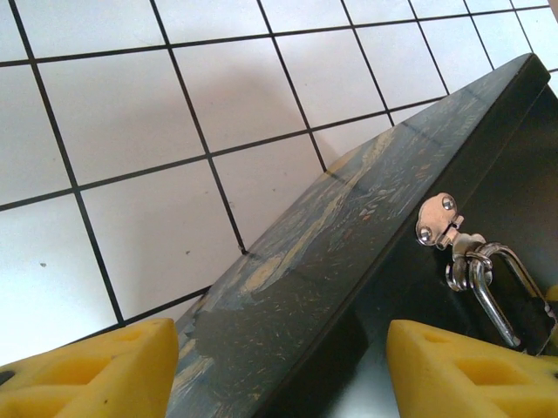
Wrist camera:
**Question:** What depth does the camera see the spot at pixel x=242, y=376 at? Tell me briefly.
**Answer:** Somewhere near 10.7 cm.

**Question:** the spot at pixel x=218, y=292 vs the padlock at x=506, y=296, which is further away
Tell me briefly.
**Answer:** My answer is the spot at pixel x=218, y=292.

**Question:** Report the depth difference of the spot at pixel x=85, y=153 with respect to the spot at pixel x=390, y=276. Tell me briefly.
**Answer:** Around 13.9 cm deeper.

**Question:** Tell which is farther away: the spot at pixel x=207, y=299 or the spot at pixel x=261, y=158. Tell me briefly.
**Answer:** I'd go with the spot at pixel x=261, y=158.

